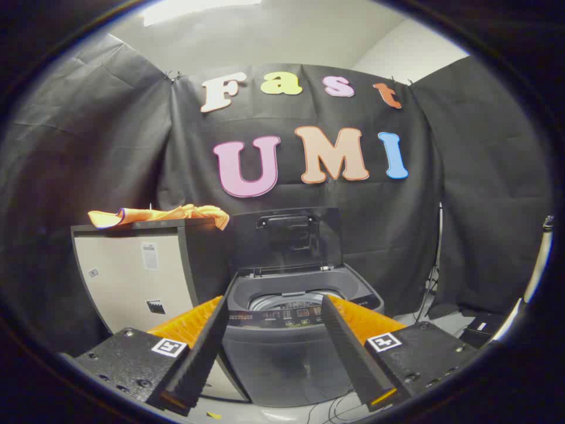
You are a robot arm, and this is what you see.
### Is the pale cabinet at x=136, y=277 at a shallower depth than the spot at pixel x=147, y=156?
Yes

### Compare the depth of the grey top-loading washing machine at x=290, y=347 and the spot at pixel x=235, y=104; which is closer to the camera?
The grey top-loading washing machine at x=290, y=347

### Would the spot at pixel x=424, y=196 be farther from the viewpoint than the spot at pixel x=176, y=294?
Yes

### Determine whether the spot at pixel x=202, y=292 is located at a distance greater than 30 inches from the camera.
No

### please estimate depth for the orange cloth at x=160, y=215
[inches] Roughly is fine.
Roughly 13 inches

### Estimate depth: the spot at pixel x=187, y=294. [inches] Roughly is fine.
Roughly 12 inches

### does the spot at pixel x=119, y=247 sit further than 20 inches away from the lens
No

